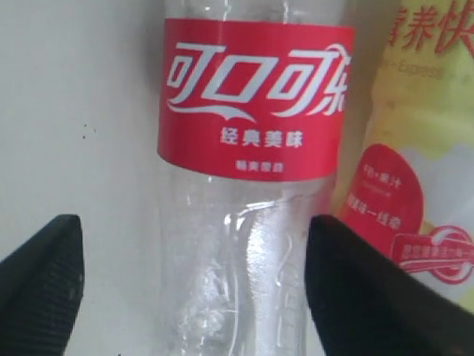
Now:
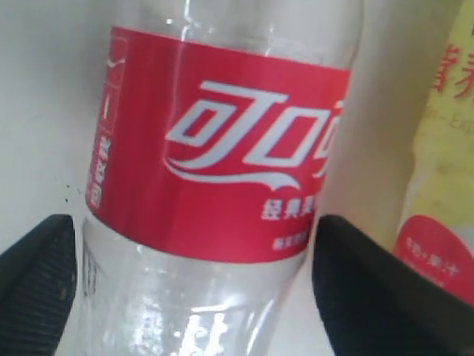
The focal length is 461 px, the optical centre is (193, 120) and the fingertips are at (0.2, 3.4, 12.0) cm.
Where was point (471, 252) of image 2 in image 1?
[412, 168]
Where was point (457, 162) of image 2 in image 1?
[402, 98]
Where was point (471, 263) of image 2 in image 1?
[412, 176]
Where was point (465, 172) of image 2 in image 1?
[408, 105]
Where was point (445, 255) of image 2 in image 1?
[392, 172]
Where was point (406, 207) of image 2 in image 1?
[365, 140]
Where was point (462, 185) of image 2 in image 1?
[406, 115]
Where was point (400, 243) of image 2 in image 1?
[359, 169]
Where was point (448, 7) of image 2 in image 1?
out of view
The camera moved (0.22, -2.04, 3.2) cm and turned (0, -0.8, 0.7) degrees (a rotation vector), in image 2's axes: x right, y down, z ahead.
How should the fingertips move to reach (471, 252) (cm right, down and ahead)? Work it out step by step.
In image 1: (412, 168)
Lens distortion: small
Without the rotation = (412, 168) rotated by (0, 0.8, -0.7) degrees = (421, 166)
Shift in y = 166 - 252 = -86 px
Pixels from centre = 166 - 120 = 46 px
Depth = (focal length · move down - pixels from centre · move ahead) / shift = (461 · (-2.04) - 46 · 3.2) / (-86) = (-940.44 - 147.2) / (-86) = -1087.64 / (-86) = 12.6 cm
Right of the camera = (x - centre x) · depth / focal length = (471 - 193) · 12.6 / 461 = 7.6 cm
Down from the camera = (y - centre y) · depth / focal length = (252 - 120) · 12.6 / 461 = 3.6 cm
Offset = (right, down, depth) - fingertips = (7.6, 3.6, 12.6) - (0.2, 3.4, 12.0) = (7.4, 0.2, 0.6) cm
Would closing now pinch that exact spot? no
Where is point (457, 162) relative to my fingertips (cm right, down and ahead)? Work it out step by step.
In image 1: (402, 98)
Lens distortion: small
Without the rotation = (402, 98) rotated by (0, 0.8, -0.7) degrees = (410, 95)
Shift in y = 95 - 162 = -67 px
Pixels from centre = 95 - 120 = -25 px
Depth = (focal length · move down - pixels from centre · move ahead) / shift = (461 · (-2.04) - (-25) · 3.2) / (-67) = (-940.44 - (-80)) / (-67) = -860.44 / (-67) = 12.8 cm
Right of the camera = (x - centre x) · depth / focal length = (457 - 193) · 12.8 / 461 = 7.3 cm
Down from the camera = (y - centre y) · depth / focal length = (162 - 120) · 12.8 / 461 = 1.2 cm
Offset = (right, down, depth) - fingertips = (7.3, 1.2, 12.8) - (0.2, 3.4, 12.0) = (7.1, -2.2, 0.8) cm
Would closing now pinch that exact spot? no
